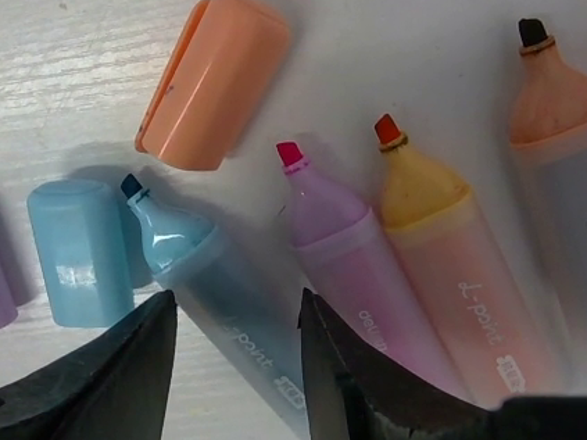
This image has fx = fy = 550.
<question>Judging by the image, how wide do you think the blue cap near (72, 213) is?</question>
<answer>2.2 cm</answer>
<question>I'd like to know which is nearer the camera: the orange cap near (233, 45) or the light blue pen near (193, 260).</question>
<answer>The orange cap</answer>
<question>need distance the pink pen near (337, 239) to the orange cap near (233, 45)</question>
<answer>5.3 cm</answer>
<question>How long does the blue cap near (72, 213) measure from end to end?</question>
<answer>4.1 cm</answer>
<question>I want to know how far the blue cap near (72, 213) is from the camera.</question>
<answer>14.0 cm</answer>
